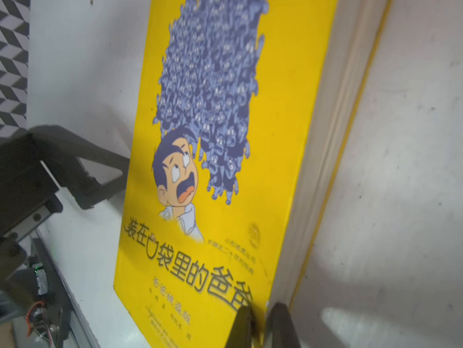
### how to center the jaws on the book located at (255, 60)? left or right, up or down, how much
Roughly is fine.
right 0 centimetres, then up 9 centimetres

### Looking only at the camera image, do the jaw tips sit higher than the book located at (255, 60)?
no

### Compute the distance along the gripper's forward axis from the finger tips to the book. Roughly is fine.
3 centimetres

